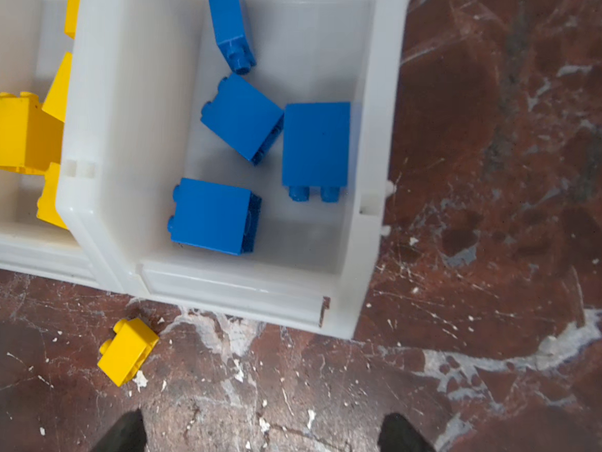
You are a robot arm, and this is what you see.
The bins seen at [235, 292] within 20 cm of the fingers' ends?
Yes
